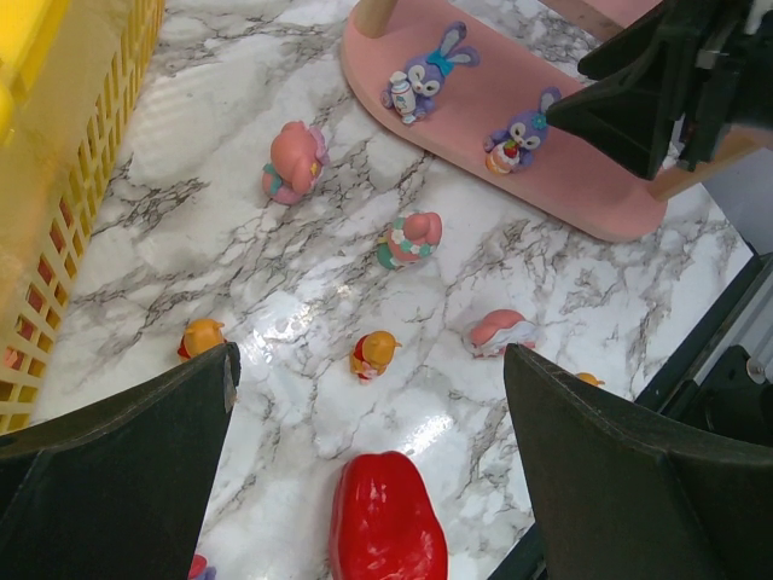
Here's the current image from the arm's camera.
### Is it a move to the right to line the TCP up with the pink-green toy at (412, 238)? Answer yes or no.
yes

### Is it a move to the right to line the TCP up with the purple-blue toy at (527, 127)? Answer yes or no.
yes

### Is it a move to the right to line the TCP up with the pink toy at (298, 150)? Answer yes or no.
no

### How far is it, along the gripper's heading, from the fingertips to the orange toy at (371, 355)? No need to be exact. Reply in plain English.
Only counting the approach direction, the orange toy at (371, 355) is forward of the fingertip plane by 0.10 metres.

